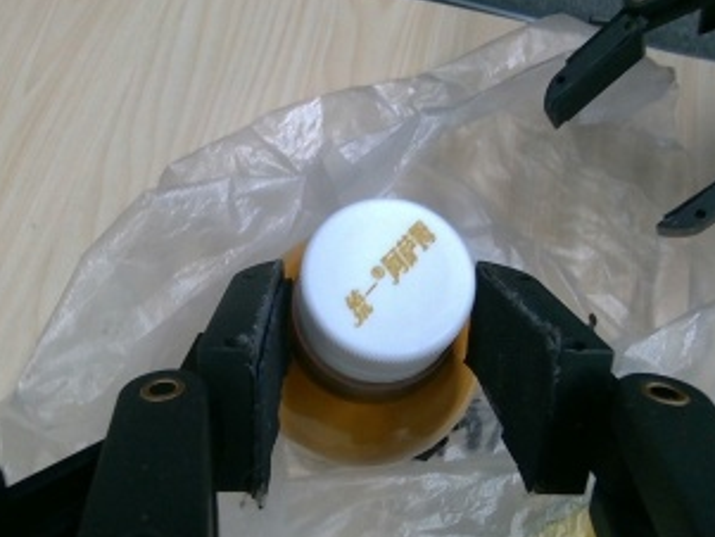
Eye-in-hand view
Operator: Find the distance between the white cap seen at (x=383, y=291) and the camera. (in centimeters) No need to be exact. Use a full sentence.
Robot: From the look of it, the white cap seen at (x=383, y=291) is 8 cm from the camera.
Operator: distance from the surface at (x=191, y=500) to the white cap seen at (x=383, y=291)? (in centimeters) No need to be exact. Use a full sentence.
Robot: The actual distance between the surface at (x=191, y=500) and the white cap seen at (x=383, y=291) is close to 4 cm.
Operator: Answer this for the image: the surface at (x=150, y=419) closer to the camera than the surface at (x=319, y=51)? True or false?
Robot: true
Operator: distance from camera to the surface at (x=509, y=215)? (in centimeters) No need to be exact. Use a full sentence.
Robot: The range from the camera to the surface at (x=509, y=215) is 28 cm.
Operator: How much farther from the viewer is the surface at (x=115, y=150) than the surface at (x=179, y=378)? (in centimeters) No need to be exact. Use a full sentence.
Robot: The surface at (x=115, y=150) is farther from the camera than the surface at (x=179, y=378) by 21 cm.
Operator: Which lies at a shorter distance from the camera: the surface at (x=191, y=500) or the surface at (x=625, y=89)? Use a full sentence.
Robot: Between the surface at (x=191, y=500) and the surface at (x=625, y=89), the one that comes first in depth is the surface at (x=191, y=500).
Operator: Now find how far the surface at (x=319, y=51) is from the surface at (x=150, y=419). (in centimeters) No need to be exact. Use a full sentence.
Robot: The distance separating the surface at (x=150, y=419) and the surface at (x=319, y=51) is roughly 30 cm.
